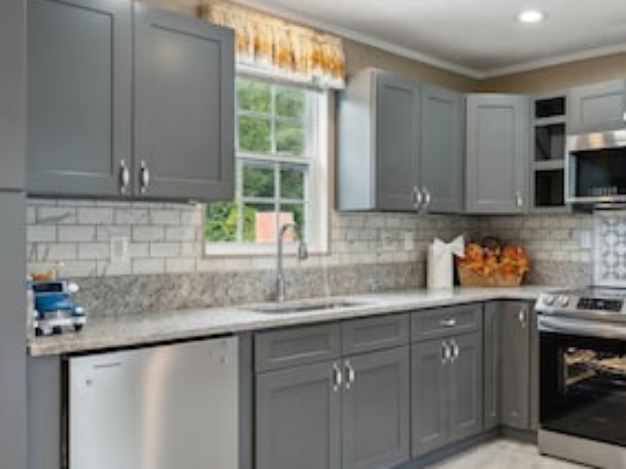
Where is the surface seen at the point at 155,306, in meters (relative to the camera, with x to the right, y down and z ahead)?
(-0.70, 0.34, 3.21)

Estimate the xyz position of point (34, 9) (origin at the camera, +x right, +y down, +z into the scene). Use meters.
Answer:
(-0.97, -0.80, 2.59)

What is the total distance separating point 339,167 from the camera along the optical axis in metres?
3.98

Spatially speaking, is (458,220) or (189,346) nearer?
(189,346)

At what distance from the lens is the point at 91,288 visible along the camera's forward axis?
9.88 ft

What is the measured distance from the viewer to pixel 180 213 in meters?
3.33

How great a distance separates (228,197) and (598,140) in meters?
2.16

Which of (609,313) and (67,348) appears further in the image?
(609,313)

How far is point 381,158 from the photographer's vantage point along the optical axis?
3823 mm

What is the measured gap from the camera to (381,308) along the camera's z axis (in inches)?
126

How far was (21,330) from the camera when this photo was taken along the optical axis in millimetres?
2252

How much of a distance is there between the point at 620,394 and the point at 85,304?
104 inches

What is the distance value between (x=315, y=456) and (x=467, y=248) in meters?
2.05

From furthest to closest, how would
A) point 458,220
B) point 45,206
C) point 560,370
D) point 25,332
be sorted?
point 458,220 → point 560,370 → point 45,206 → point 25,332

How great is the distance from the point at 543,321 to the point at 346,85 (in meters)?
1.81

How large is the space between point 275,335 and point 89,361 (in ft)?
2.52

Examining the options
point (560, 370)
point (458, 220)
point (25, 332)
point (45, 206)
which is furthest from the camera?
point (458, 220)

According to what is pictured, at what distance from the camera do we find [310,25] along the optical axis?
12.6ft

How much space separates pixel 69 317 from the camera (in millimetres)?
2546

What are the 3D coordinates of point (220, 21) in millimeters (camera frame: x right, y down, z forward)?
(-423, -1028, 3346)

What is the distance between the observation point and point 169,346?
8.34 ft

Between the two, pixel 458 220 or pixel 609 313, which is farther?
pixel 458 220

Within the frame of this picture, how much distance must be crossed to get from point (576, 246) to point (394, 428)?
1.90 meters
